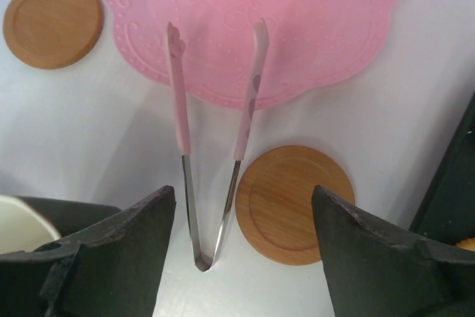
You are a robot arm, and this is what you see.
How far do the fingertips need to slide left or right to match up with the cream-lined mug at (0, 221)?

left: 11.8 cm

